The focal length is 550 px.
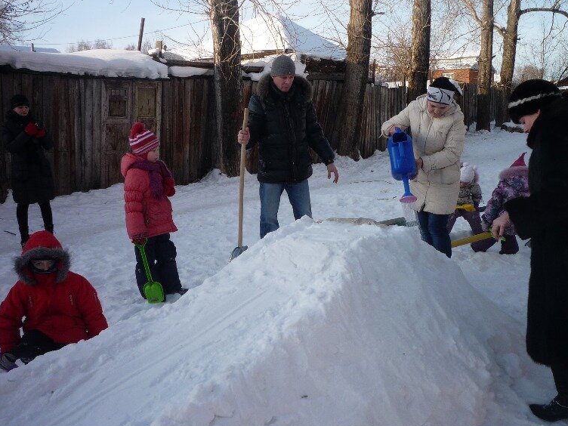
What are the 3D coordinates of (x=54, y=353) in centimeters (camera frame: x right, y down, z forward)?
(-118, 72, 282)

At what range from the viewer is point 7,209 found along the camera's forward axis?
7.41 m

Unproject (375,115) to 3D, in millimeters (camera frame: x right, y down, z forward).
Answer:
(2274, -2425, 13594)

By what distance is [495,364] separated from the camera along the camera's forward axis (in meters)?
2.77

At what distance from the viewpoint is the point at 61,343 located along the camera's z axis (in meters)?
3.29

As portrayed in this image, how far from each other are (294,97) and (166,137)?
5261 millimetres

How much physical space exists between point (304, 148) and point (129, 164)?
4.82ft

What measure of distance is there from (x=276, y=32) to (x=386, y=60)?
11406mm

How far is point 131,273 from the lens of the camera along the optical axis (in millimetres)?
5205

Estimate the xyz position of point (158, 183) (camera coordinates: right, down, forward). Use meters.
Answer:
(-0.99, -0.24, 4.35)

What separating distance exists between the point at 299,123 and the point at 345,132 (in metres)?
7.21

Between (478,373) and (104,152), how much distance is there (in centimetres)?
741

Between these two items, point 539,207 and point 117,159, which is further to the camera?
point 117,159

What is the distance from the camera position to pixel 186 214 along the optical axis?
7563 mm

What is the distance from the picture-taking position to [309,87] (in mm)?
4786

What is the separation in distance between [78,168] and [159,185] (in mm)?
4696

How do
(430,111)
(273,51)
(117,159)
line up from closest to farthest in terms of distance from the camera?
1. (430,111)
2. (117,159)
3. (273,51)

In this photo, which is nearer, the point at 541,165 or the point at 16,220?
the point at 541,165

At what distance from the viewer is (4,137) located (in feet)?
19.7

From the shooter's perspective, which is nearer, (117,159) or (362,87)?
(117,159)

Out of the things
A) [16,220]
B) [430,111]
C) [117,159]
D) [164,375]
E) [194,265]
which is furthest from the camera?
[117,159]

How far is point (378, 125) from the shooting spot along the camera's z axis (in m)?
13.7

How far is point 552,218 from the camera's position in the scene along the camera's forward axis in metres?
2.42
